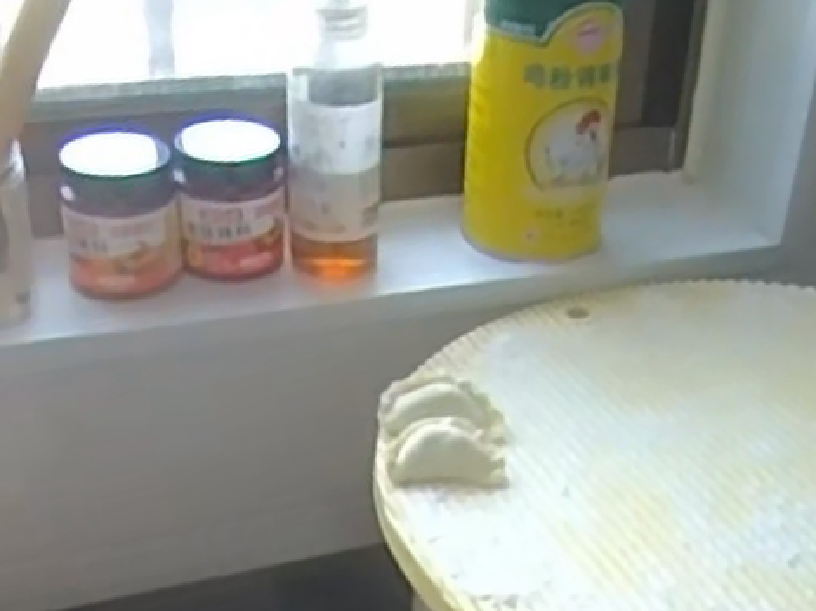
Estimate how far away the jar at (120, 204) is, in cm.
76.0
